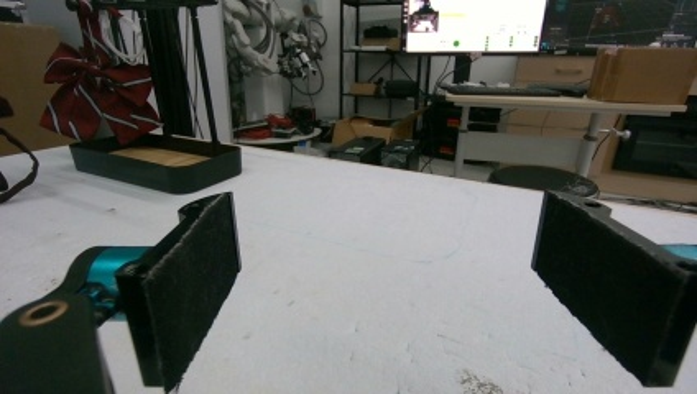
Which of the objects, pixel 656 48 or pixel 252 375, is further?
pixel 656 48

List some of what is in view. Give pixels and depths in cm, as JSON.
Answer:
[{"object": "striped bow", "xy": [99, 91], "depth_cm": 45.1}, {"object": "tray", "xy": [155, 168], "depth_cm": 36.1}]

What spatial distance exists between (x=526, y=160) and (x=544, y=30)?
593 mm

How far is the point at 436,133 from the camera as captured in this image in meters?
2.760

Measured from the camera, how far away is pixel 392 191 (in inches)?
15.04

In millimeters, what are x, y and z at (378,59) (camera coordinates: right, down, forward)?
(269, -1224, 3205)

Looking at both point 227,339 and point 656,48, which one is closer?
point 227,339

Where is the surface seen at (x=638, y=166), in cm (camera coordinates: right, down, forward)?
(171.2, -17.4, 209.5)

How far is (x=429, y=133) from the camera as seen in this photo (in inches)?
109.31

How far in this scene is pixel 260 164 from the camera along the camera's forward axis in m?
0.465

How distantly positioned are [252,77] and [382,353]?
299.9 cm

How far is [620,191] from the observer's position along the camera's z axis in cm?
213.5

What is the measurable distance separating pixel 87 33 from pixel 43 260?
32.0 centimetres

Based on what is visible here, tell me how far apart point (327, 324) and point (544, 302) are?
13.0 cm

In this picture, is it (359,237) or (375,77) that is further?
(375,77)

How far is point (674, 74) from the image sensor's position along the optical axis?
1190 millimetres

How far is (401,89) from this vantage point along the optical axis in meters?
2.888

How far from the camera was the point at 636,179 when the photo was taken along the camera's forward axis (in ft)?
6.863
